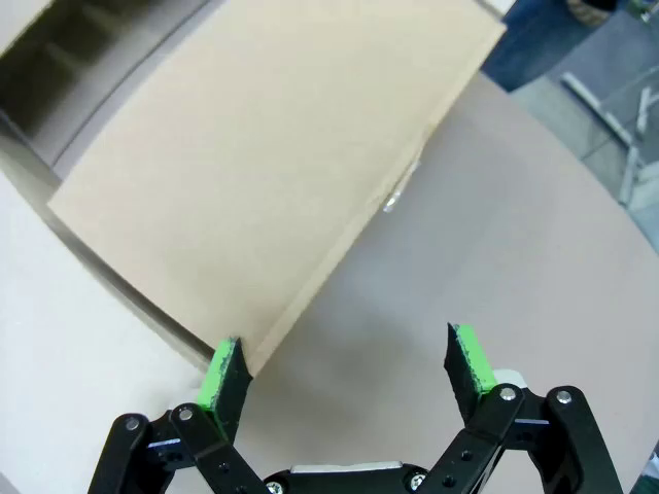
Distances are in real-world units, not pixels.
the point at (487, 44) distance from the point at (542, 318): 215 millimeters
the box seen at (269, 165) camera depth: 152 millimeters
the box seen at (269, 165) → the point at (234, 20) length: 80 millimeters
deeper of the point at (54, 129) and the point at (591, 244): the point at (591, 244)
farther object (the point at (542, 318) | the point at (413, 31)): the point at (542, 318)
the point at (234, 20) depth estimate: 154 millimeters
